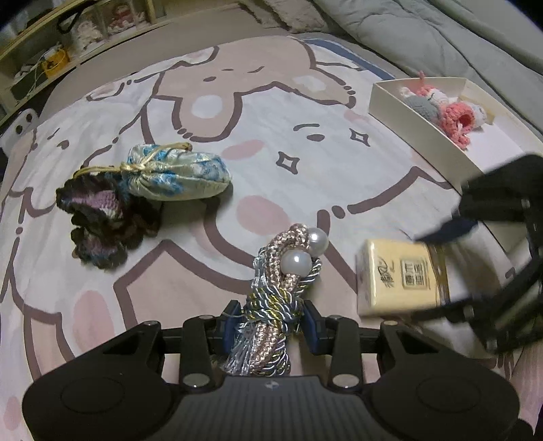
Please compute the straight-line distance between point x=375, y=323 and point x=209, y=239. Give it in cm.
15
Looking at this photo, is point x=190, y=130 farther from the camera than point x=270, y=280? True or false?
true
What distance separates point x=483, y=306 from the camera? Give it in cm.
10
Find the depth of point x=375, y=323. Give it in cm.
17
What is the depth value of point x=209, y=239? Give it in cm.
21
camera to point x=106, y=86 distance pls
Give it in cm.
37
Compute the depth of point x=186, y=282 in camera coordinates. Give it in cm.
19
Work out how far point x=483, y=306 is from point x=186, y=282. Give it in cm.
21
